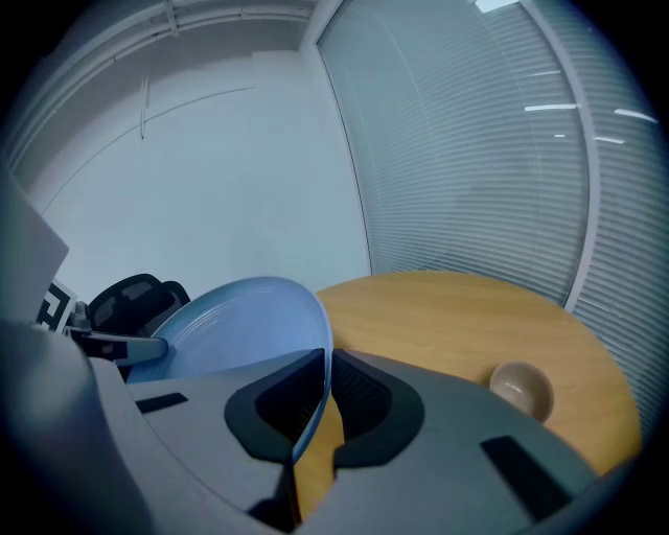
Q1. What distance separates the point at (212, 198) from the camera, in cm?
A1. Close to 75.9 cm.

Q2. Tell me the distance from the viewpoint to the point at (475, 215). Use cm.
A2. About 43.7 cm from the camera.

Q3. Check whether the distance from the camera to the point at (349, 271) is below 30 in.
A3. no

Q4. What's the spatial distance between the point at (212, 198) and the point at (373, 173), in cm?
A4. Roughly 95.7 cm.

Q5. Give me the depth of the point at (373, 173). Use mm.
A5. The depth is 790 mm.

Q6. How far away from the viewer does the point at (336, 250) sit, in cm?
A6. I'd estimate 105.6 cm.

